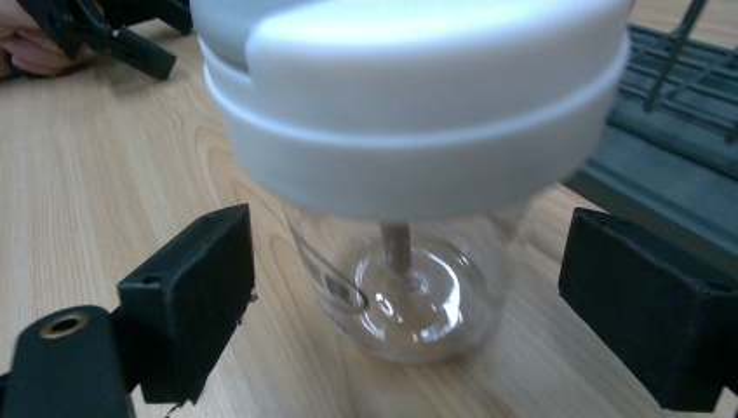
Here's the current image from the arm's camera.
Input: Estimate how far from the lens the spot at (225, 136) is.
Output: Close to 23.7 cm.
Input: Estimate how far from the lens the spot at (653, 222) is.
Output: Close to 15.5 cm.
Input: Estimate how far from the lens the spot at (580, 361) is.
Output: Close to 12.7 cm.
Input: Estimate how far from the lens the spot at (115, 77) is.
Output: Close to 31.0 cm.
